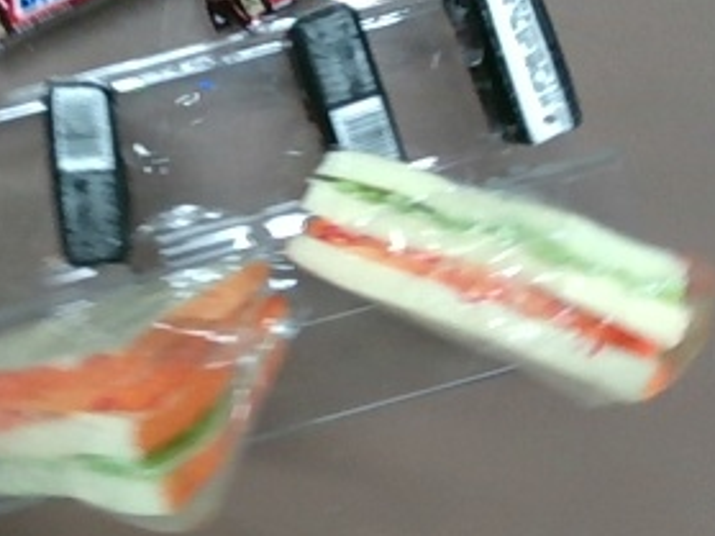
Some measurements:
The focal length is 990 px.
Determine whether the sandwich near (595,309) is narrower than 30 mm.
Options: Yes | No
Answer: No
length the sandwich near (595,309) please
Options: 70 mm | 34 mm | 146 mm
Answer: 146 mm
